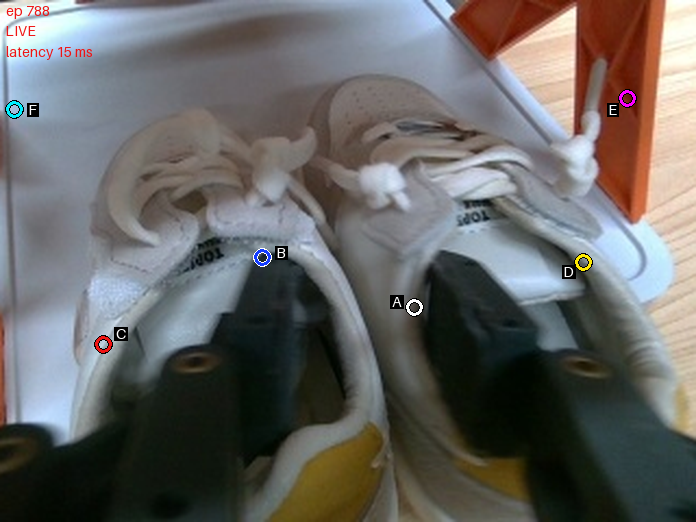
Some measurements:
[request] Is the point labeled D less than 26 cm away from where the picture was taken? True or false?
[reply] true
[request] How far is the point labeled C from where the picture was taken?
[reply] 8 cm
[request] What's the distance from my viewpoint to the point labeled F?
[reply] 20 cm
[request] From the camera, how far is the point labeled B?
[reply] 10 cm
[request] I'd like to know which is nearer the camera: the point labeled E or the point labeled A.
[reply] the point labeled A
